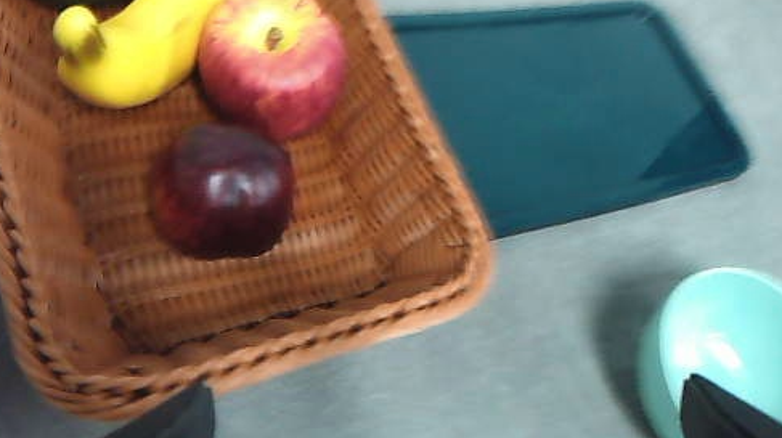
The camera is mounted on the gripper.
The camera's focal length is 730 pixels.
Prompt: From the camera, how far is the wicker basket seen at [119, 320] (centimeters)? Tell me briefly.
Response: That's 31.9 cm.

Prompt: lateral/vertical alignment correction for the banana seen at [122, 61]
Answer in centimeters. Tell me briefly.
Response: Adjust 14.1 cm left and 2.6 cm up.

Prompt: How far sideways must you move the gripper to be aligned with the red apple seen at [272, 50] (centimeters)? Tell me briefly.
Response: 8.3 cm left, roughly.

Prompt: Identify whether the end effector should move up or down in the wrist image to point at the red apple seen at [272, 50]. Tell me briefly.
Response: It has to go up to point at the red apple seen at [272, 50].

Prompt: what depth is the banana seen at [122, 61] at
Answer in centimeters. Tell me briefly.
Response: 31.3 cm.

Prompt: Along the approach axis only, how far from the fingertips to the red apple seen at [272, 50] (centimeters)? Tell me briefly.
Response: Around 23.9 cm to go.

